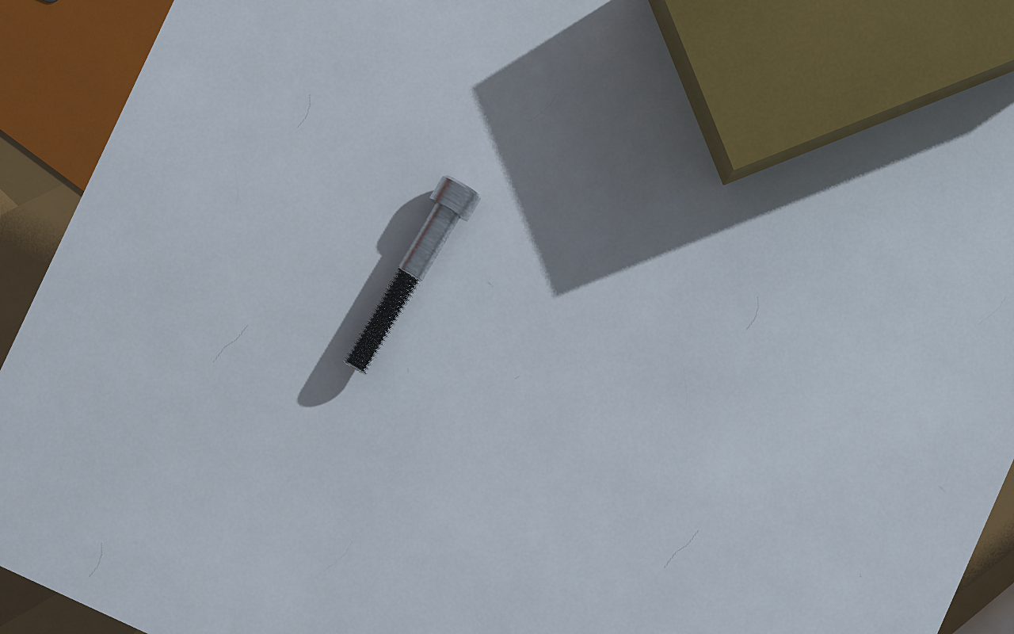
**Depth estimate for the bolt @ (415, 265), please. Use inches. Answer in a sentence.**
Its depth is about 19.9 in.

**Depth estimate for the surface at (867, 112), please. Use inches. Answer in a sentence.**
Its depth is about 19.4 in.

**Depth estimate for the surface at (971, 540), please. Use inches. Answer in a sentence.**
Its depth is about 20.1 in.

**Depth estimate for the surface at (207, 402), please. Use inches. Answer in a sentence.**
Its depth is about 20.1 in.

**Depth estimate for the surface at (829, 486), please. Use inches. Answer in a sentence.**
Its depth is about 20.1 in.

